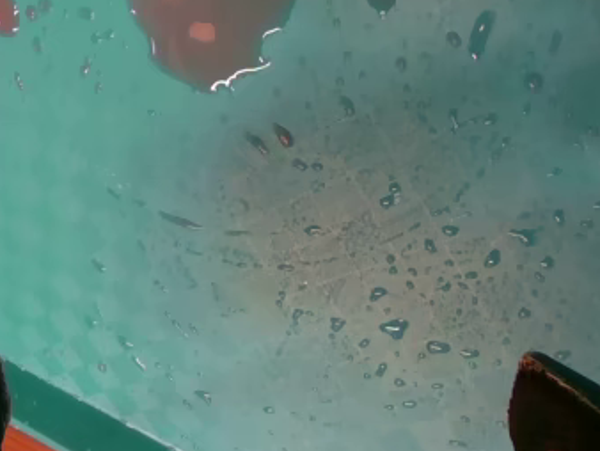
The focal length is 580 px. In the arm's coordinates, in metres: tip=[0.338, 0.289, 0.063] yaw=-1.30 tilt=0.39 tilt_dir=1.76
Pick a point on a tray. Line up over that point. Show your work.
Tray: at (263, 306)
Spot straight below the gripper: (352, 212)
Error right in the image ≈ -0.026 m
Error up in the image ≈ -0.037 m
Image right, in the arm's axes = (cos(yaw), sin(yaw)) = (cos(-1.30), sin(-1.30)) = (0.267, -0.964)
Image up, in the arm's axes = (-sin(yaw), cos(yaw)) = (0.964, 0.267)
Move = error right · image right + error up · image up = -0.026 · (0.267, -0.964) + (-0.037) · (0.964, 0.267) = (-0.043, 0.015) m
Goal = tip + move = (0.338, 0.289) + (-0.043, 0.015) = (0.295, 0.304) m
Length of the move = √((-0.043)² + 0.015²) = 0.046 m
Lined up already (within 0.02 m)? 0.046 ≥ 0.02, so no
